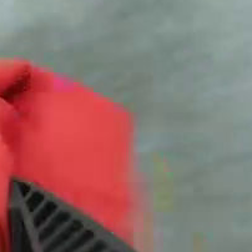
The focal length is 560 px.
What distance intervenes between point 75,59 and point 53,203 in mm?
203

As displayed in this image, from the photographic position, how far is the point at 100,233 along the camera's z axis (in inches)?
4.29

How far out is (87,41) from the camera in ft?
1.041

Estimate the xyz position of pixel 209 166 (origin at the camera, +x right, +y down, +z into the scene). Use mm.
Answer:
(42, 21, 305)

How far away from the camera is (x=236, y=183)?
0.303 meters

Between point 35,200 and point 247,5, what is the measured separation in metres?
0.229

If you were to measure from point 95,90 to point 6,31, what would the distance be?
0.063 m

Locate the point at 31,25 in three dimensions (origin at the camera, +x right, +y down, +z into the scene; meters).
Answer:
(-0.054, -0.058, 0.319)

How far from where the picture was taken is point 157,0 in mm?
321

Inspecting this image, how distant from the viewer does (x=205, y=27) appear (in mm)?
318

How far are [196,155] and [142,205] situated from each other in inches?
1.51

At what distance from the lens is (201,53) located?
316mm

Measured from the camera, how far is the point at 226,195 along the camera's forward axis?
30.2 cm

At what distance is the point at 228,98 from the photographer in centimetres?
31.1

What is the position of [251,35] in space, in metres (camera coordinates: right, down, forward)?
(0.067, -0.049, 0.317)

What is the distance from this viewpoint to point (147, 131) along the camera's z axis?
308 millimetres
